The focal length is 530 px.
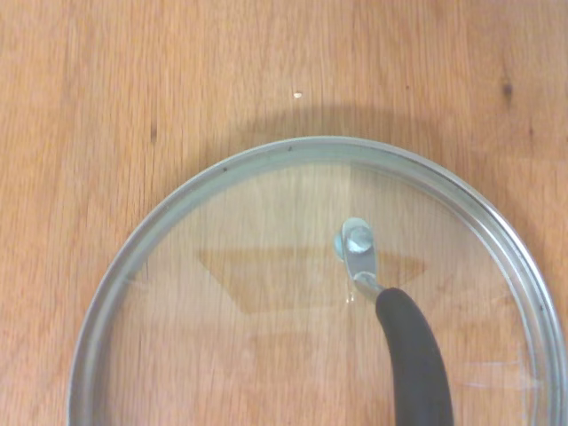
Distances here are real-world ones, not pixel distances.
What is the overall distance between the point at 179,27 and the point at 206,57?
15 millimetres

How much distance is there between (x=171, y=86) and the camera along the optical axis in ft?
0.66

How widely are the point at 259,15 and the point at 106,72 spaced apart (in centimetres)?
6.3

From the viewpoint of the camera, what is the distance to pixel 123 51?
0.20 m

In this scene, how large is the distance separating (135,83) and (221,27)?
40 mm

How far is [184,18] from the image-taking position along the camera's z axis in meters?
0.20

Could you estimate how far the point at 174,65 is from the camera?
20.1 cm

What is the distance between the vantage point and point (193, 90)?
20.1 centimetres

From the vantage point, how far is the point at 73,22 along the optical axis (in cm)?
19.3

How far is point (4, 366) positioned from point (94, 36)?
11.8 cm

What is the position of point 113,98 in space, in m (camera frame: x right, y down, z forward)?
(-0.064, -0.042, 0.193)

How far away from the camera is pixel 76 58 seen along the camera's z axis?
7.56 inches

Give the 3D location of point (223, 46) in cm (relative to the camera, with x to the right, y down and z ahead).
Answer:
(-2.6, -6.6, 20.7)

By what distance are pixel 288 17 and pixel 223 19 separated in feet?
0.09

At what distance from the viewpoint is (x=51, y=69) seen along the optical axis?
190 mm

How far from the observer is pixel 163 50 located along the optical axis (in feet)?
0.66

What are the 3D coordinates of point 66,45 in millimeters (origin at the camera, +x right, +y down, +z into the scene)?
(-80, -61, 191)
